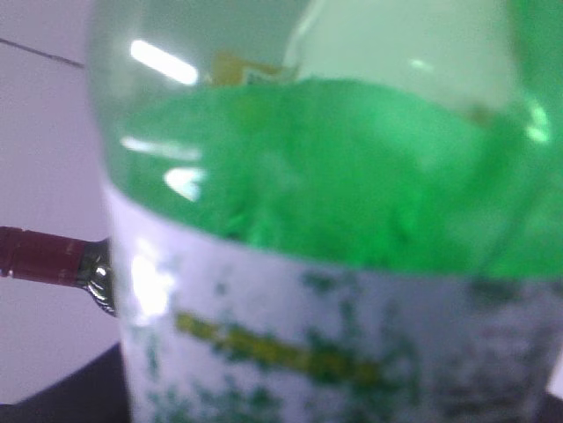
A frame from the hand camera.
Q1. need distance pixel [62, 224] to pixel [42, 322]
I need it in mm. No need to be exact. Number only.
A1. 129

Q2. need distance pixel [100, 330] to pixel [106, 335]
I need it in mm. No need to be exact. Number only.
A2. 9

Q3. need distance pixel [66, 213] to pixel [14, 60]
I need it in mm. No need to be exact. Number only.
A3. 143

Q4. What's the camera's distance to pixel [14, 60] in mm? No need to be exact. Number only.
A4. 359

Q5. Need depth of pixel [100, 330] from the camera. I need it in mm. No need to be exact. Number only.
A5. 494

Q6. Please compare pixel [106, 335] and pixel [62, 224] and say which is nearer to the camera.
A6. pixel [62, 224]

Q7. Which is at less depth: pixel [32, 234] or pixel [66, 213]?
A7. pixel [32, 234]

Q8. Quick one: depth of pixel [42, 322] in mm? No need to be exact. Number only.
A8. 474

